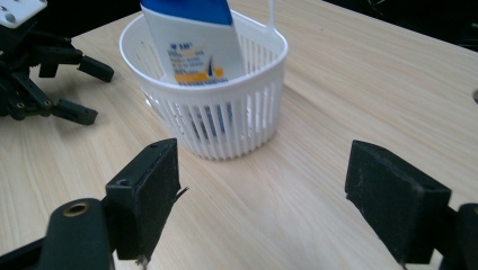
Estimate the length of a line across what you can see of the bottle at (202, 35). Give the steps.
True size ≈ 5.4 cm
Opposite edges: (156, 47), (235, 28)
Size in pixels = √((235 - 156)² + (47 - 28)²) = 81 px
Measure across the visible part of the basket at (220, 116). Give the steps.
True size ≈ 11.7 cm
Opposite edges: (141, 88), (282, 83)
Size in pixels = √((282 - 141)² + (88 - 83)²) = 141 px
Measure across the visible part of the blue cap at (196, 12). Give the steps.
True size ≈ 4.4 cm
Opposite edges: (156, 12), (229, 12)
Size in pixels = 229 - 156 = 73 px
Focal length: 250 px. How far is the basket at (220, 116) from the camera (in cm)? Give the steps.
Depth = focal length × true size / size in pixels = 250 × 11.7 / 141 = 20.7 cm
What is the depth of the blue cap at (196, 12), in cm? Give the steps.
Depth = focal length × true size / size in pixels = 250 × 4.4 / 73 = 15.1 cm
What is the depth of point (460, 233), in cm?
5.9
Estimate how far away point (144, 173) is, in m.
0.071
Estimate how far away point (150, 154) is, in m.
0.083
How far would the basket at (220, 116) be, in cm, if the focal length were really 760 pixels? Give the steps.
Depth = focal length × true size / size in pixels = 760 × 11.7 / 141 = 63.1 cm
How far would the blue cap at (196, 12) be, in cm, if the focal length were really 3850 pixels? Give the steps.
Depth = focal length × true size / size in pixels = 3850 × 4.4 / 73 = 232.1 cm
